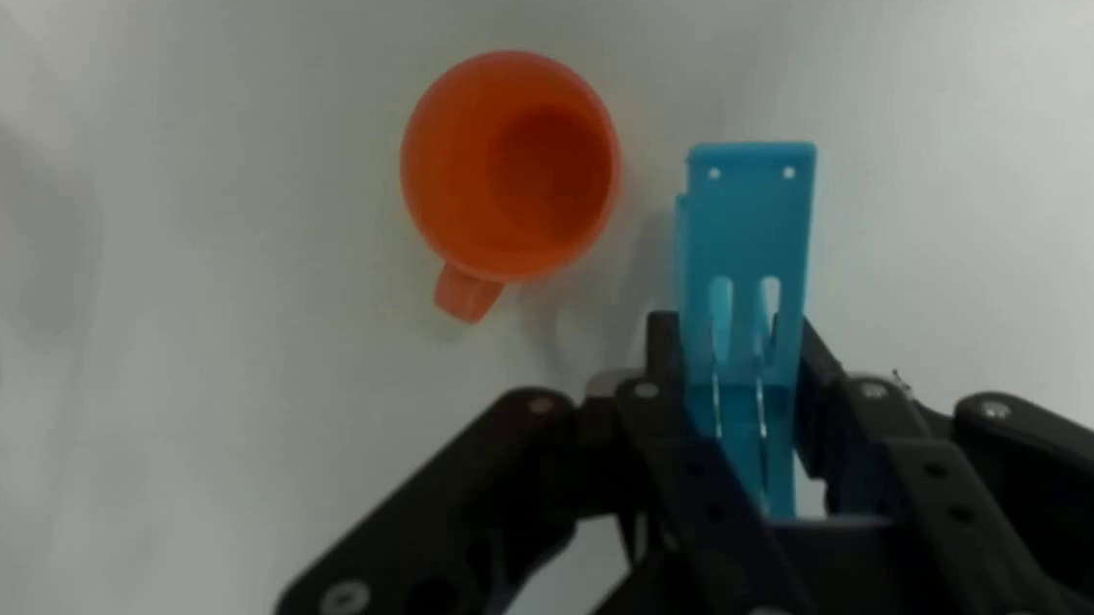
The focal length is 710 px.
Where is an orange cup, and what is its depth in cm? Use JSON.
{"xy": [537, 188], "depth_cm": 21.7}
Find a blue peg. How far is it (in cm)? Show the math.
Pixel: (750, 226)
Edge pixels: (681, 324), (801, 331)
Apparent size = sqrt((801 - 681)^2 + (331 - 324)^2) = 120 px
Actual size: about 2.3 cm
Distance = focal length * actual size / apparent size = 710 * 2.3 / 120 = 13.6 cm
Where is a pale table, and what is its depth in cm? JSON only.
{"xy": [993, 160], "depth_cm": 19.2}
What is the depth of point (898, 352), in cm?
20.4
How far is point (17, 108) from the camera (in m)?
0.27
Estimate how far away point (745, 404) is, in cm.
14.5
